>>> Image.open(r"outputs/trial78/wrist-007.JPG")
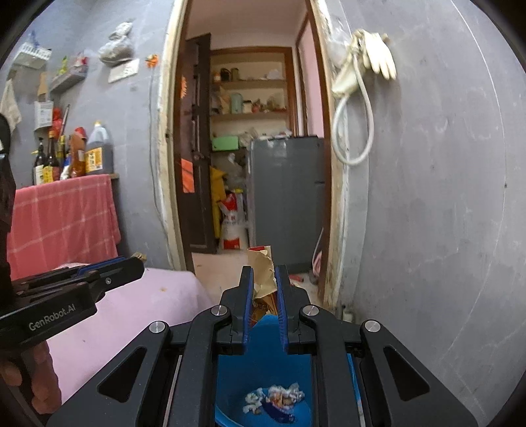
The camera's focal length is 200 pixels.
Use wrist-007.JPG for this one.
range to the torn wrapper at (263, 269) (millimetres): 126
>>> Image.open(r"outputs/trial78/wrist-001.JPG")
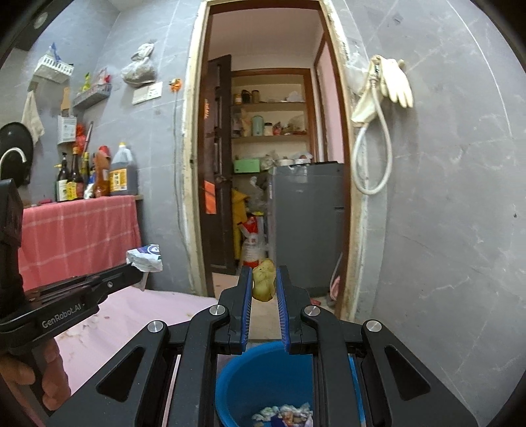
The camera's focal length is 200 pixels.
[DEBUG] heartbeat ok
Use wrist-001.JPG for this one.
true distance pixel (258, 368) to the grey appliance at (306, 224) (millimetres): 904
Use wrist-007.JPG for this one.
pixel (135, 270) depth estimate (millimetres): 133
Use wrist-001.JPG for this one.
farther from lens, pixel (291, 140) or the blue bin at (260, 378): pixel (291, 140)
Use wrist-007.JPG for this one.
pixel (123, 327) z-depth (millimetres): 211
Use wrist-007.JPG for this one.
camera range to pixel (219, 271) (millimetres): 1376
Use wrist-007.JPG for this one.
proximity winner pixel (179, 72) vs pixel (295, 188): pixel (179, 72)
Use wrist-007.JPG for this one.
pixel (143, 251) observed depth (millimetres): 792
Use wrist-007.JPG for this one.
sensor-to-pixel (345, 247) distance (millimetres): 829
